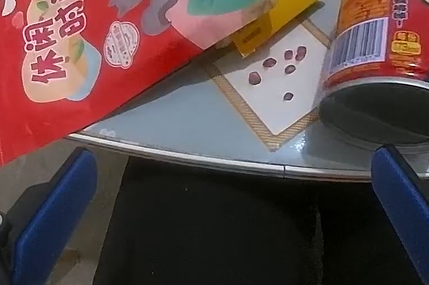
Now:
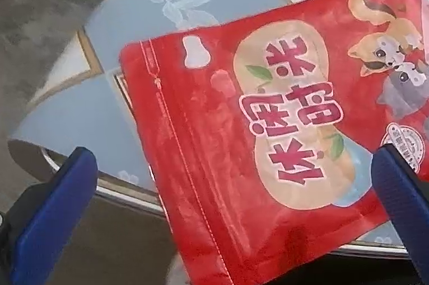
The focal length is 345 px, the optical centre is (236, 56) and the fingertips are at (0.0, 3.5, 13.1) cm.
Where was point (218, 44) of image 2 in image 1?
out of view
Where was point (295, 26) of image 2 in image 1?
out of view
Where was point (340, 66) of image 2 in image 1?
out of view
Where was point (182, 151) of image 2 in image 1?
out of view
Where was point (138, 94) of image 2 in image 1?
out of view
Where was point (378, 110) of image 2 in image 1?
[109, 12]
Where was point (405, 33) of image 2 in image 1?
out of view
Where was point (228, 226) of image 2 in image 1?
[3, 118]
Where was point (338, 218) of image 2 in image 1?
[70, 109]
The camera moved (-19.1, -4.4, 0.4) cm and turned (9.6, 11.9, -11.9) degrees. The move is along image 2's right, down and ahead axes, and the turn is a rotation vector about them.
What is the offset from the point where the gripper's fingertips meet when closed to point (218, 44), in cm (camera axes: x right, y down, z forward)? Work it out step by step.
In image 1: out of view, so can't triangulate
Depth ≈ 19.6 cm
Right of the camera = (x - centre x) · depth / focal length = (218 - 236) · 19.6 / 345 = -1.0 cm
Down from the camera = (y - centre y) · depth / focal length = (44 - 56) · 19.6 / 345 = -0.7 cm
Offset = (right, down, depth) - fingertips = (-1.0, -0.7, 19.6) - (0.0, 3.5, 13.1) = (-1.0, -4.2, 6.5) cm
If I closed now, would that point be between the fingertips? no
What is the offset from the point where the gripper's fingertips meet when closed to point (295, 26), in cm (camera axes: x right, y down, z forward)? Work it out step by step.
In image 1: out of view, so can't triangulate
Depth ≈ 20.2 cm
Right of the camera = (x - centre x) · depth / focal length = (295 - 236) · 20.2 / 345 = 3.5 cm
Down from the camera = (y - centre y) · depth / focal length = (26 - 56) · 20.2 / 345 = -1.8 cm
Offset = (right, down, depth) - fingertips = (3.5, -1.8, 20.2) - (0.0, 3.5, 13.1) = (3.5, -5.3, 7.1) cm
If I closed now, would that point be between the fingertips? no
